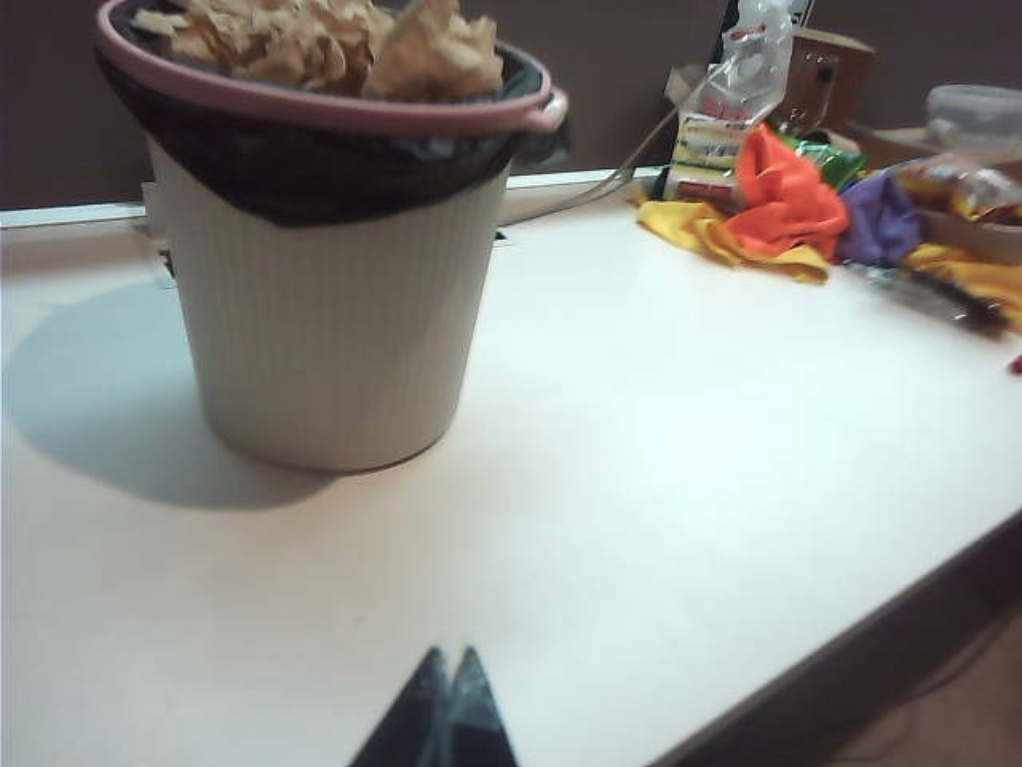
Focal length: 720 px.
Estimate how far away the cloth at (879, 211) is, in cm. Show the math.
Actual size: about 12.8 cm
Edges: (879, 174), (879, 266)
Size in pixels = 266 - 174 = 92 px
Distance from the camera = focal length * actual size / size in pixels = 720 * 12.8 / 92 = 100.2 cm
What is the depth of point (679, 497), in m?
0.536
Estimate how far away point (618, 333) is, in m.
0.727
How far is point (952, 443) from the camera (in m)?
0.659
